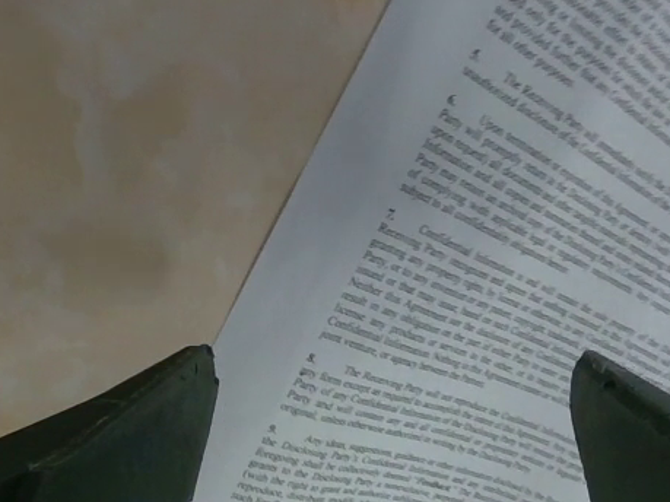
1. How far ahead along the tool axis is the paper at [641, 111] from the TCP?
Roughly 3.4 in
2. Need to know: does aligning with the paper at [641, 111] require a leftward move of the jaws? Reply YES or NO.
NO
